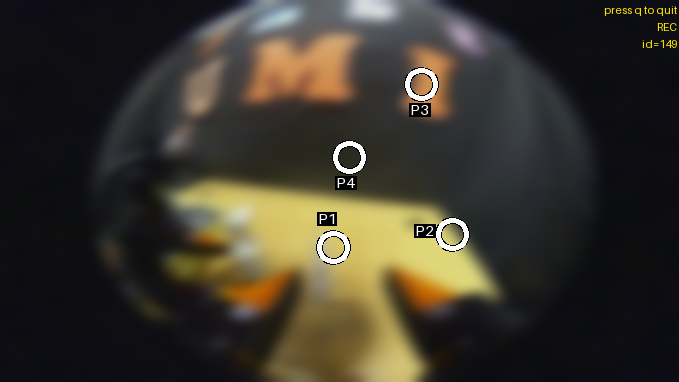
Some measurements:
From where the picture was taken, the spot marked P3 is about 355 millimetres away.
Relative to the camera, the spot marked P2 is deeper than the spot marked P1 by 57 millimetres.
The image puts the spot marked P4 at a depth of 514 millimetres.
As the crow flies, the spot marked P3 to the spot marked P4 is 357 millimetres.
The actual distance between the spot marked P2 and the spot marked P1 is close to 367 millimetres.
